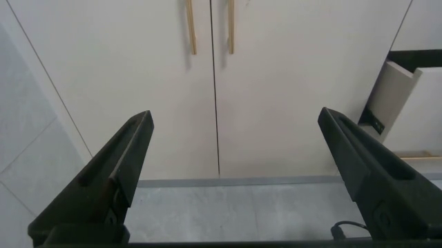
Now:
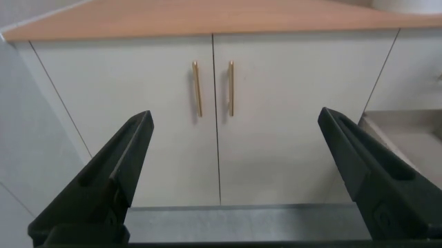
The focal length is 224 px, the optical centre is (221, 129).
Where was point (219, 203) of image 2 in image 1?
[218, 176]
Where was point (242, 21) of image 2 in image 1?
out of view
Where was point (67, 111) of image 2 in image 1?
[37, 50]
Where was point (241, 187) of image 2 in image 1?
[243, 154]
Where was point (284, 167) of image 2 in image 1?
[292, 128]
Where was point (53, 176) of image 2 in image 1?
[19, 127]
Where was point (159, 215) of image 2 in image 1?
[151, 193]
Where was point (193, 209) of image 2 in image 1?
[188, 186]
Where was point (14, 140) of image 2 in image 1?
out of view
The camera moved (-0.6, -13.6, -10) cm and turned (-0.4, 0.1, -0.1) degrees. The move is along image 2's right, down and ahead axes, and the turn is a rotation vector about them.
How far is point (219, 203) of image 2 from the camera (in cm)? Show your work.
Match in image 1: (218, 176)
Lens distortion: small
Without the rotation = (218, 176) rotated by (0.4, -0.1, 0.1) degrees = (218, 174)
Parallax in y = 174 − 203 = -29 px
Pixels from centre = 174 − 129 = 45 px
Depth = (focal length × move down − pixels from centre × move ahead) ÷ parallax = (224 × (-13.6) − 45 × (-10)) ÷ (-29) = (-3046.4 − (-450)) ÷ (-29) = -2596.4 ÷ (-29) = 89.5 cm
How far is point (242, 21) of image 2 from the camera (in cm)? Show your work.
Match in image 1: out of view, so can't triangulate
Depth by eye ≈ 49.5 cm
